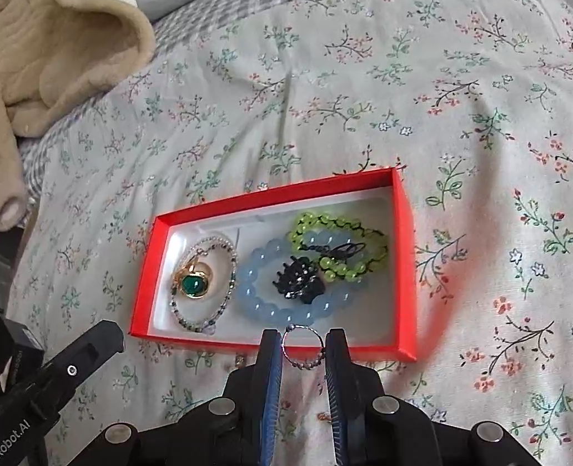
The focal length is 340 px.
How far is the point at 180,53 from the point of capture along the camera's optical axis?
0.428 m

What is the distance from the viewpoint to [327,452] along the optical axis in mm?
171

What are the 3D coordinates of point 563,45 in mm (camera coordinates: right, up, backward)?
(291, 211, -235)

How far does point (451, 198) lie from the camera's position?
0.211m

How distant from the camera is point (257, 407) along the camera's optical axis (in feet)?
0.256

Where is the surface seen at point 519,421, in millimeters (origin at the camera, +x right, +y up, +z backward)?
(125, -101, -132)

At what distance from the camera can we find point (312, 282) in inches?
7.21

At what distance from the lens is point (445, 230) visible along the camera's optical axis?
20.5cm

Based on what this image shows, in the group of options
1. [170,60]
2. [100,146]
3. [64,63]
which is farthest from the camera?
[64,63]

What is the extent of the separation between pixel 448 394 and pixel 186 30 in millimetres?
587

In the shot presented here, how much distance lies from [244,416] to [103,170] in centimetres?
51.2

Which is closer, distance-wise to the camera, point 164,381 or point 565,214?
point 565,214

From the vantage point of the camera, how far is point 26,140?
2.601 ft

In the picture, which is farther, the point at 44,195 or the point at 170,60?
the point at 44,195

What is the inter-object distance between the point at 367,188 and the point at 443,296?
7.9 centimetres

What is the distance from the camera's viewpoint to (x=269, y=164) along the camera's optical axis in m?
0.292

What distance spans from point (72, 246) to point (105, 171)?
0.431 feet

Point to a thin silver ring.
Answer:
[303,348]
